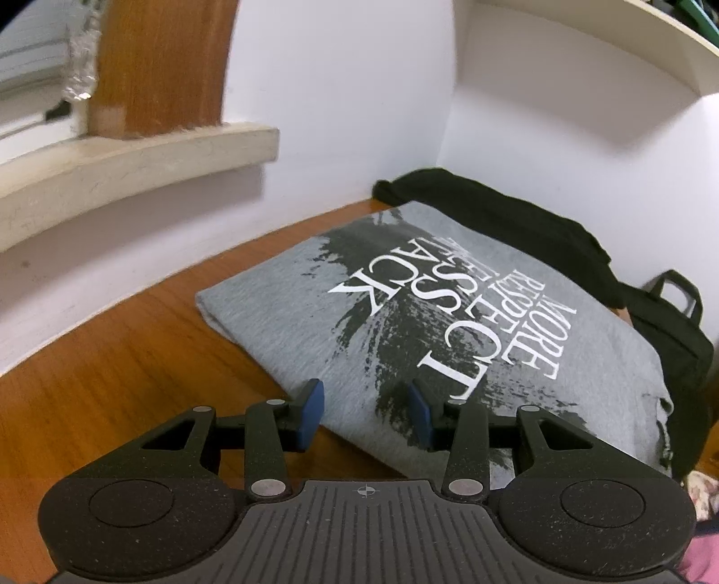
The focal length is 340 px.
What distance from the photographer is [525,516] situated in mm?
49

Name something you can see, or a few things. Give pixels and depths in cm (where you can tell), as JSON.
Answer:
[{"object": "black garment", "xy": [517, 216]}, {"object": "folded grey T-shirt", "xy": [448, 323]}, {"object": "wooden bench", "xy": [112, 382], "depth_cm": 15.6}]

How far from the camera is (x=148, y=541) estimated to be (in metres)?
0.040

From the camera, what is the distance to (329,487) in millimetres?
62

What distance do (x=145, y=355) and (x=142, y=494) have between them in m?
0.158

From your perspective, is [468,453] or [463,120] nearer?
[468,453]

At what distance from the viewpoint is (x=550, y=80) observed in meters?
0.458

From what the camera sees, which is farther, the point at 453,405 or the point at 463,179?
the point at 463,179

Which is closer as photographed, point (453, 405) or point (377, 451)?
point (453, 405)

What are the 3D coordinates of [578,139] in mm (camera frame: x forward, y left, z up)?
(494, -408, 326)

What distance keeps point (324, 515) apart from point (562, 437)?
2.68 inches

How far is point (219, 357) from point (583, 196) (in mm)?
684

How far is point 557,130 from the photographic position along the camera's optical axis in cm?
50.6

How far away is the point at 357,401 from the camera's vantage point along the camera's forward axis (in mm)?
161

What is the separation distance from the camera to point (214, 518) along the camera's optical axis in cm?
4.9

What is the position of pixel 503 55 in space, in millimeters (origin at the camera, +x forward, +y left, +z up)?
(469, -263, 484)

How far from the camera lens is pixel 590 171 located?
516mm

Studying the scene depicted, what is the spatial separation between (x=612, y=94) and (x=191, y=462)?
75.7 cm
